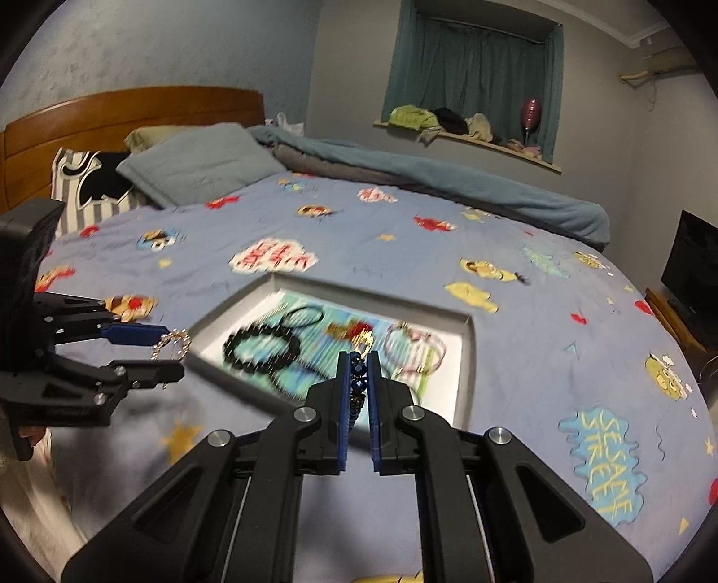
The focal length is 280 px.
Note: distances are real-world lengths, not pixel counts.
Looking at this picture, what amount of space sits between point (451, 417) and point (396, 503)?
101mm

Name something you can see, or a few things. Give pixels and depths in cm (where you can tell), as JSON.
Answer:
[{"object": "tray", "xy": [466, 354], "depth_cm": 28.7}, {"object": "wooden headboard", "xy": [134, 107]}, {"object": "dark blue beaded bracelet", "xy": [356, 381]}, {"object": "window shelf", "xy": [488, 145]}]

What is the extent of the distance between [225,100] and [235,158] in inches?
26.54

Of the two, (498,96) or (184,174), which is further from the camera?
(498,96)

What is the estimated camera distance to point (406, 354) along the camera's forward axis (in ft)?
1.017

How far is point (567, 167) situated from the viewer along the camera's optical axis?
1576 millimetres

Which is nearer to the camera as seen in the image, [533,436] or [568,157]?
[533,436]

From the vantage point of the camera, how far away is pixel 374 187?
1070mm

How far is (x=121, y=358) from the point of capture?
0.784 feet

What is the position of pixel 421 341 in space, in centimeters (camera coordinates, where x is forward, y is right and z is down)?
(33.0, 8.0, 5.8)

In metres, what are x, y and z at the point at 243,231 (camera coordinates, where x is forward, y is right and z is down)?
(0.602, -0.264, -0.148)

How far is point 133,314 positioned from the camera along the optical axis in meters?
0.311

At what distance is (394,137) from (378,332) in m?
2.208

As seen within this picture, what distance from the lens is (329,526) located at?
144 millimetres

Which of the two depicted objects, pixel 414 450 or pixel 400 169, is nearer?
pixel 414 450

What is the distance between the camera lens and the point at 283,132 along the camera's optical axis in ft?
4.133

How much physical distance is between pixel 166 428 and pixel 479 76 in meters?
3.157

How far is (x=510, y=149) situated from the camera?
6.267 feet
